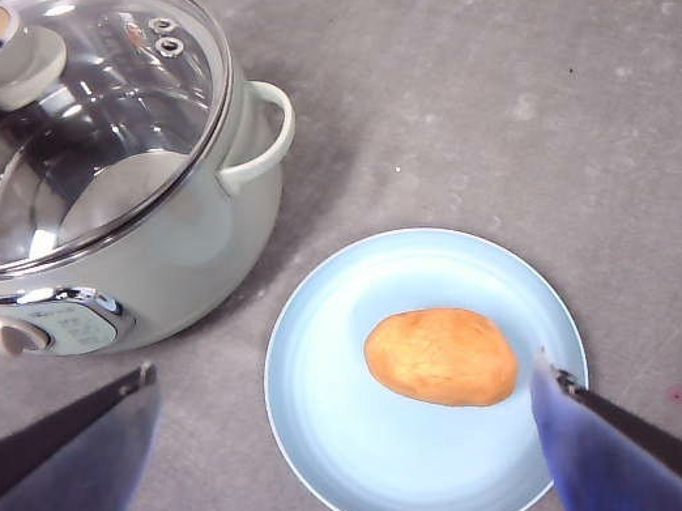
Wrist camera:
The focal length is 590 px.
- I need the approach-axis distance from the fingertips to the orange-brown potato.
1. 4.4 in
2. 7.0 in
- 2
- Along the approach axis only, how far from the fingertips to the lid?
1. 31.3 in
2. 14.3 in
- 2
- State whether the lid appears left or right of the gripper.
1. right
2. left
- 2
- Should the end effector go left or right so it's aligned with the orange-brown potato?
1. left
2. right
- 2
